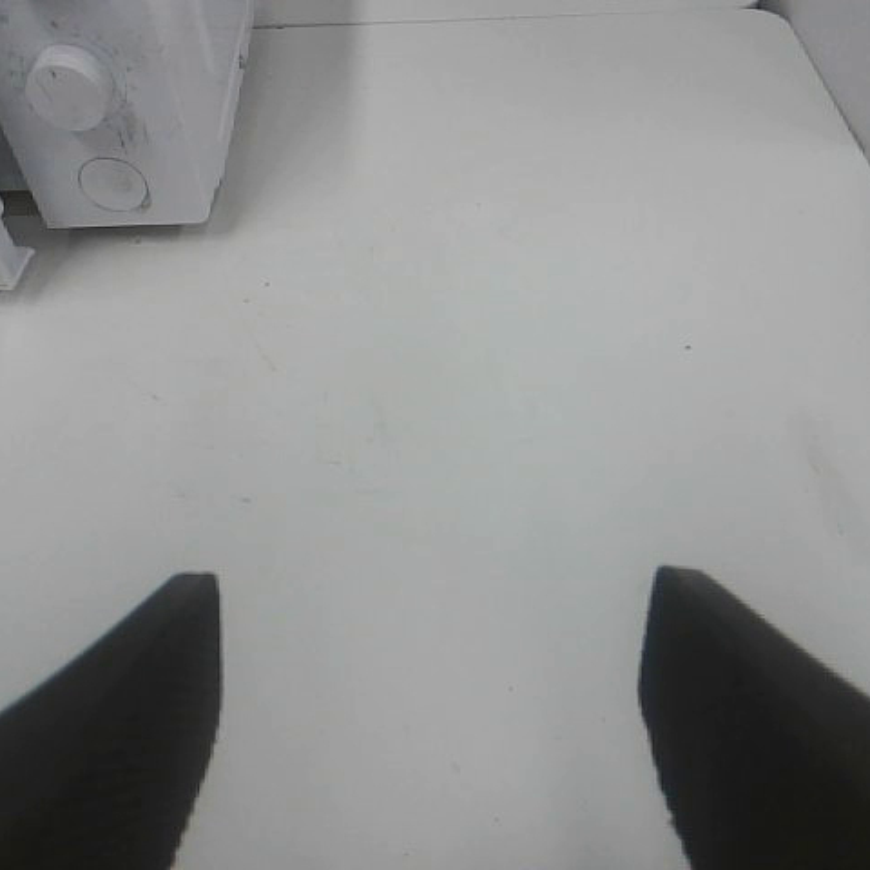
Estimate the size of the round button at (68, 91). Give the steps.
Actual size ≈ 3.9 cm
Opposite edges: (52, 124), (88, 53)
Size in the image = √((88 - 52)² + (124 - 53)²) = 80 px
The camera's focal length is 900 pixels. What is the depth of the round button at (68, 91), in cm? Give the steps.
Depth = focal length · actual size / size in the image = 900 · 3.9 / 80 = 43.9 cm
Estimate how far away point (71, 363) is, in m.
0.477
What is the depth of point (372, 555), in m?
0.400
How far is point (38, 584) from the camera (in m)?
0.394
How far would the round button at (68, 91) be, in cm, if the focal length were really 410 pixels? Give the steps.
Depth = focal length · actual size / size in the image = 410 · 3.9 / 80 = 20.0 cm
